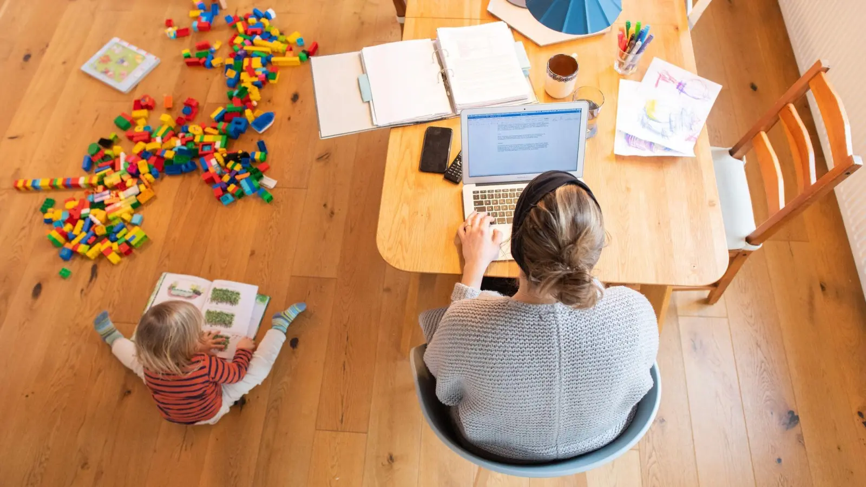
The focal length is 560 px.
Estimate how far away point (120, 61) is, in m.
2.566
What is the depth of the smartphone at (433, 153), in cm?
140.6
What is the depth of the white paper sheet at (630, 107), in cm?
143.2
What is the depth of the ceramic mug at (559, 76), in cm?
143.5
